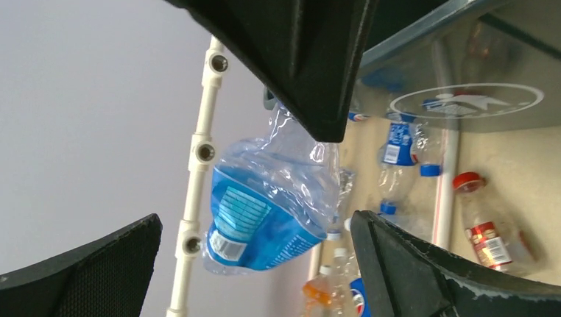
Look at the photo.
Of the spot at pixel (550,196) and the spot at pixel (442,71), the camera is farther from the spot at pixel (550,196).
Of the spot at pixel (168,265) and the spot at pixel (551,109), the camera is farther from the spot at pixel (168,265).
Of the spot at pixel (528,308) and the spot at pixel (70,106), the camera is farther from the spot at pixel (70,106).
